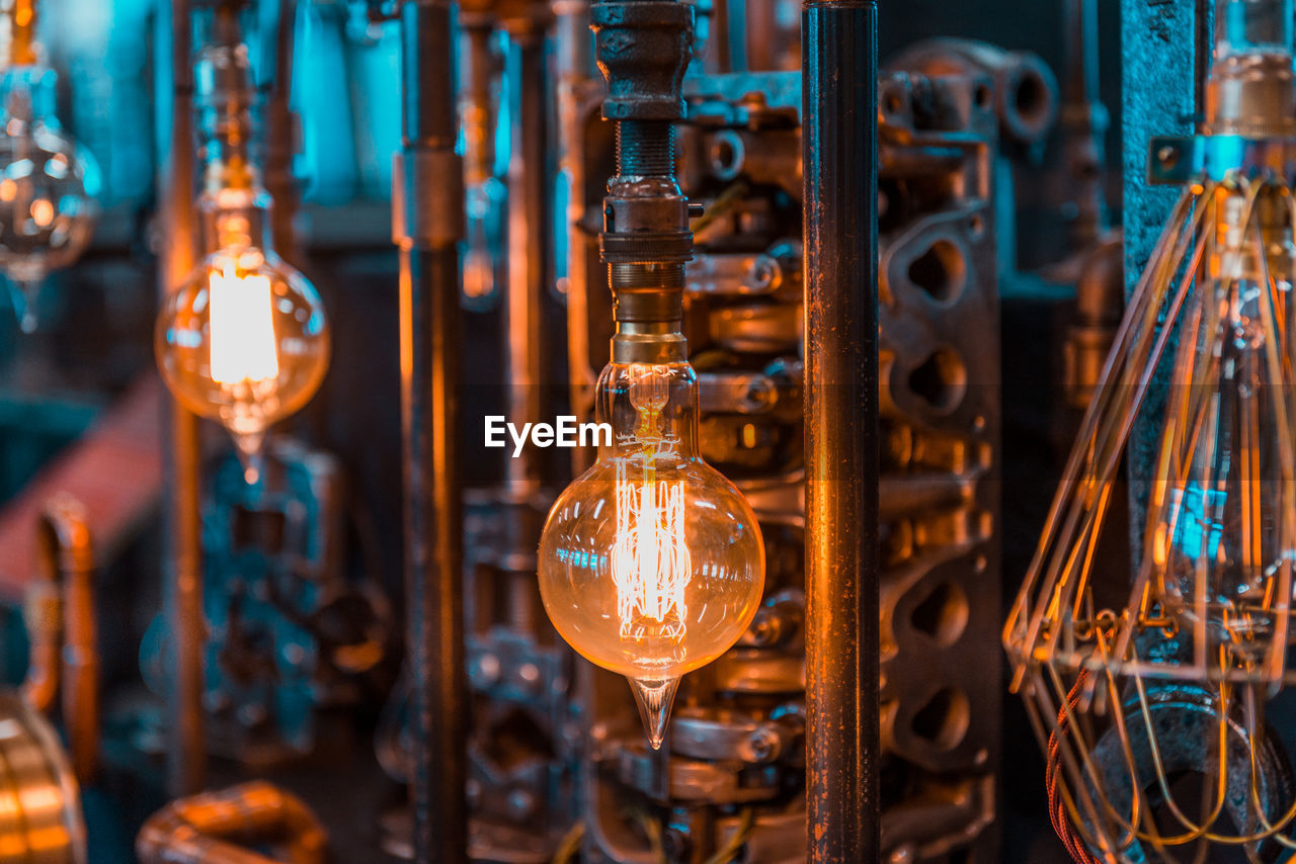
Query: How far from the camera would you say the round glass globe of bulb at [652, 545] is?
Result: 92.9 centimeters, roughly.
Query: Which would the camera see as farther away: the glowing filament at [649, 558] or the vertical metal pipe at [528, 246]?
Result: The vertical metal pipe is further.
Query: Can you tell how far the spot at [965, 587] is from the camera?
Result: Roughly 114.0 centimeters.
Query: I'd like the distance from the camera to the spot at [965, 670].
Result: About 113.2 centimeters.
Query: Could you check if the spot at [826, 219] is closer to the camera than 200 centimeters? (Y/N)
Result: Y
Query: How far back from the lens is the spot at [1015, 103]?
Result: 127.0 centimeters or so.
